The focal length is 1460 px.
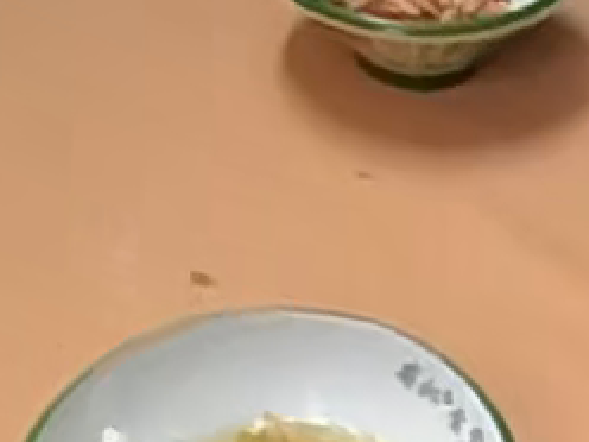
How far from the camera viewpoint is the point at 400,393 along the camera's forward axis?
60.4 cm

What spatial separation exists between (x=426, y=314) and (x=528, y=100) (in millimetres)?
142

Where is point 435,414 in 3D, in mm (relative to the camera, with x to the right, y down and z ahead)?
(58, 79, 592)

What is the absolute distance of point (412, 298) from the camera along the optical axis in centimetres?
86.9

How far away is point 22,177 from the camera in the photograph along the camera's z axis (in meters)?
1.309

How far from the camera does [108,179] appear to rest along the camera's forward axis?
1.278 m

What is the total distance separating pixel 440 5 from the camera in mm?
874

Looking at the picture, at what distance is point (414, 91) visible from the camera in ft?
2.830

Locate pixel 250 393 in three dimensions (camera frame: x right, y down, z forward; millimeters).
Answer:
(-18, 72, 618)

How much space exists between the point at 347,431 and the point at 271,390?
0.037m

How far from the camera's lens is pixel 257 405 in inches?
24.41

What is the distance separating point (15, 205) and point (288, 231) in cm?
50.8

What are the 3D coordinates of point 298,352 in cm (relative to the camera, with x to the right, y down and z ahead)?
(0.2, 5.5, 61.5)

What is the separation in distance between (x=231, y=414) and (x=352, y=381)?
0.053m

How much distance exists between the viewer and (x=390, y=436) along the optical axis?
602 mm

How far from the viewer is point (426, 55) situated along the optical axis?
2.742 feet
